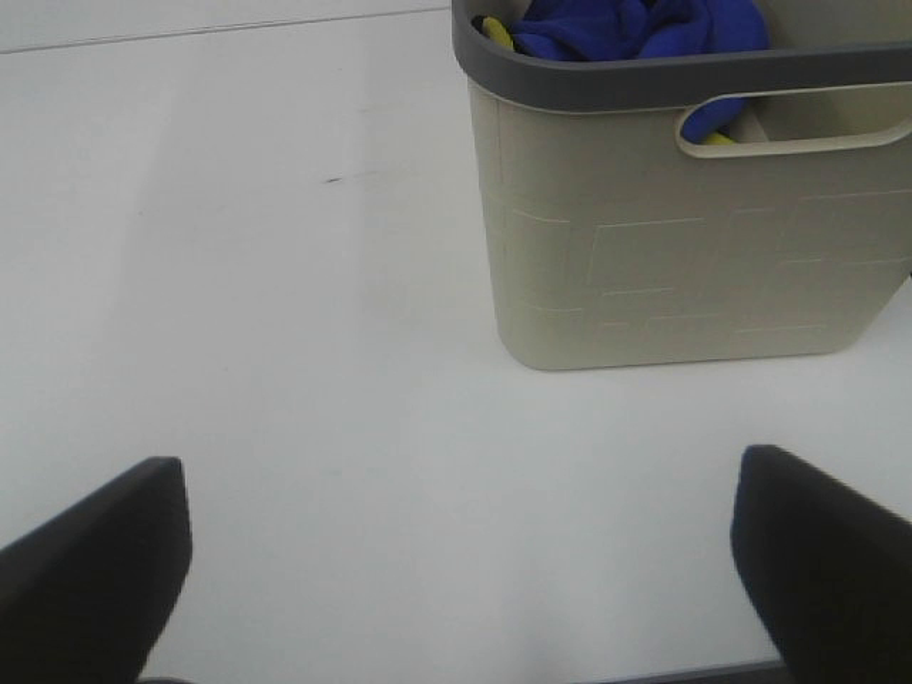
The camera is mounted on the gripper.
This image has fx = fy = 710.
Q: So is the crumpled blue cloth at <641, 27> left of the fingers, or right of them? Use a full sentence.
A: To bring the tool in line with the crumpled blue cloth at <641, 27>, nudge it right.
Q: Tell me whether the crumpled blue cloth at <641, 27> is above or below the gripper axis in the wrist view, and how far. Use a full sentence.
A: To line the gripper up with the crumpled blue cloth at <641, 27> in its own frame, it must move 8.2 cm up.
Q: how much further does the gripper need to advance to be level with the crumpled blue cloth at <641, 27>
Use a full sentence.
A: Depth-wise, along the approach, the crumpled blue cloth at <641, 27> lies in front of the fingers by 40.9 cm.
